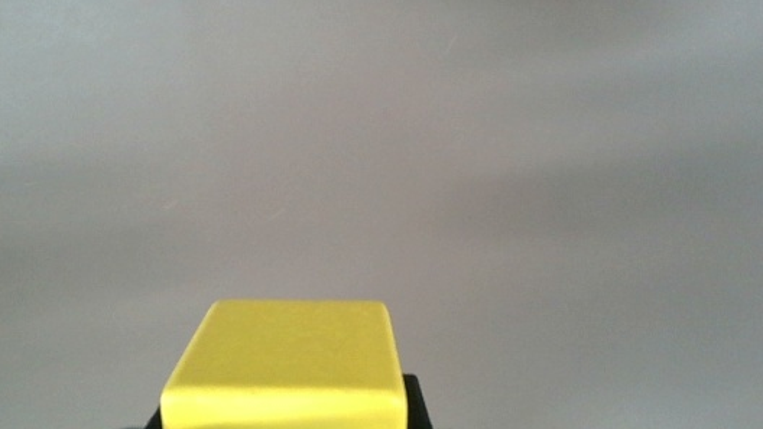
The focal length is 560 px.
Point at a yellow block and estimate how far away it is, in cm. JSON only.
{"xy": [285, 395], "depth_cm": 11.6}
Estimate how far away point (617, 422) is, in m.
0.563
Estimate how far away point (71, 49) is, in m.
0.471
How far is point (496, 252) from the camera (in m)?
0.512
